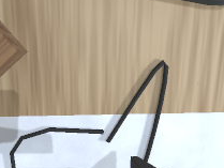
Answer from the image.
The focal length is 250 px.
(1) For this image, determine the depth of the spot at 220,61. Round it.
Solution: 19 cm
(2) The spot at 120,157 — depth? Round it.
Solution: 19 cm
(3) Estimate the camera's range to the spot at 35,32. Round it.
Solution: 17 cm
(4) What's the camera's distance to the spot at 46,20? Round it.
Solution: 17 cm
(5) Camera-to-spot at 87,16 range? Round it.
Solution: 17 cm
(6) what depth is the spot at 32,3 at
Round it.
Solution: 16 cm
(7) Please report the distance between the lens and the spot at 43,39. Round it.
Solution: 17 cm
